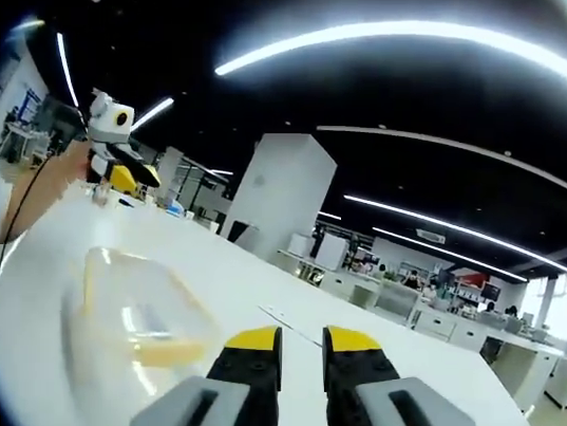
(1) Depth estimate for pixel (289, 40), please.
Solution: 1.61 metres
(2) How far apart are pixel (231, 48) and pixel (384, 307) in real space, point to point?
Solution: 3.35 metres
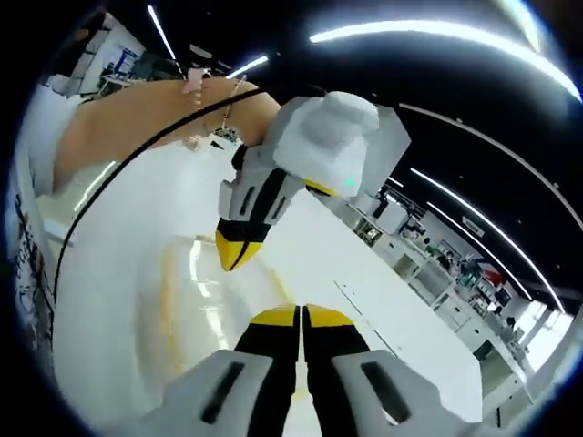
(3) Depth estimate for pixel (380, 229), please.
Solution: 2.39 metres
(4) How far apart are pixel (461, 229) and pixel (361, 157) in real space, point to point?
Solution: 5.80 metres
